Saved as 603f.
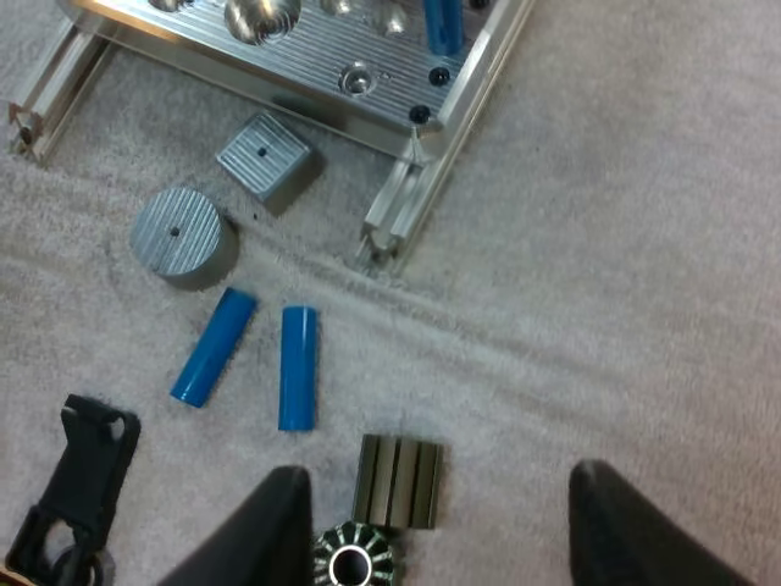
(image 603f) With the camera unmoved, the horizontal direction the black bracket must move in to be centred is right.
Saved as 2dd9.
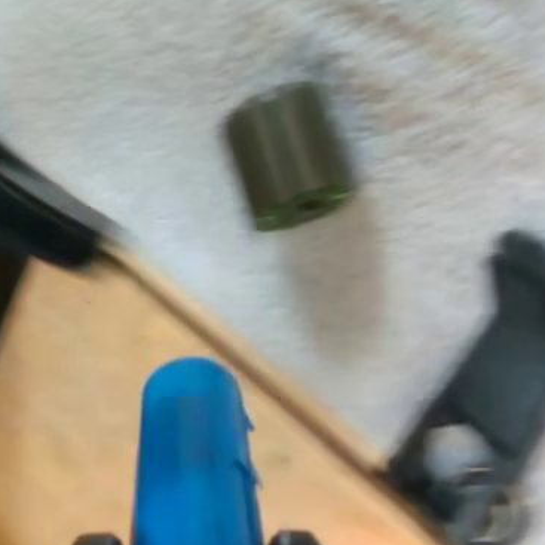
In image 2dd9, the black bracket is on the right.
